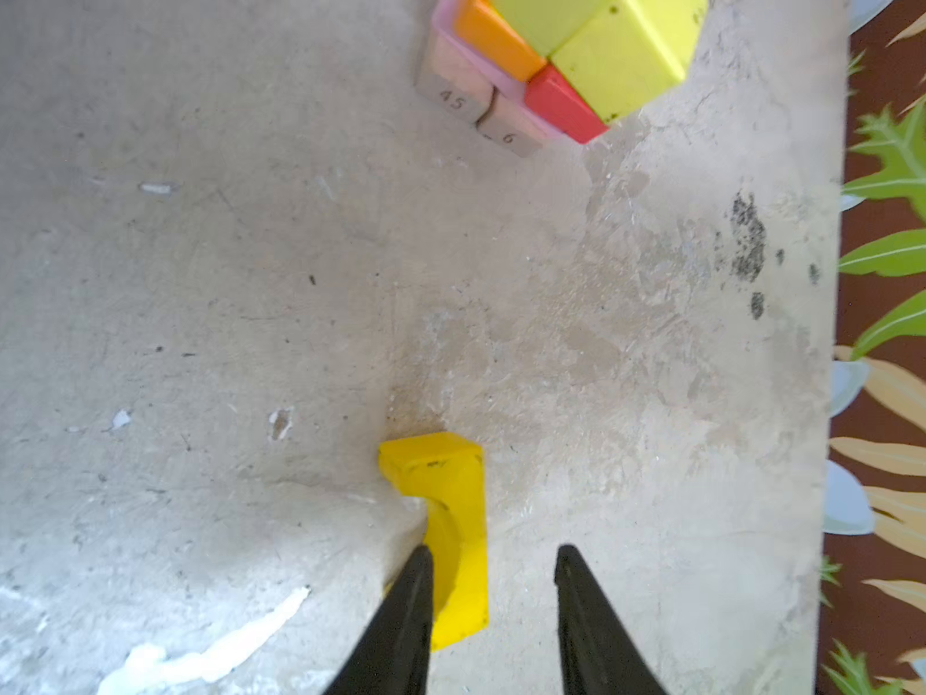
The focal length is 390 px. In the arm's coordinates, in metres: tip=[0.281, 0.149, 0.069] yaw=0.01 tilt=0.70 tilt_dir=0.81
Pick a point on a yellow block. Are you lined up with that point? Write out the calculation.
Yellow block: at (625, 56)
Where the gripper would land, going straight down: (434, 516)
Error right in the picture ~ 0.040 m
Error up in the picture ~ 0.127 m
Picture right, in the arm's axes = (cos(yaw), sin(yaw)) = (cos(0.01), sin(0.01)) = (1.000, 0.010)
Picture up, in the arm's axes = (-sin(yaw), cos(yaw)) = (-0.010, 1.000)
Move = error right * picture right + error up * picture up = 0.040 * (1.000, 0.010) + 0.127 * (-0.010, 1.000) = (0.039, 0.127) m
New position = tip + move = (0.281, 0.149) + (0.039, 0.127) = (0.320, 0.276) m
Length of the move = sqrt(0.039**2 + 0.127**2) = 0.133 m
Lined up (within 0.02 m)? 0.133 >= 0.02, so no
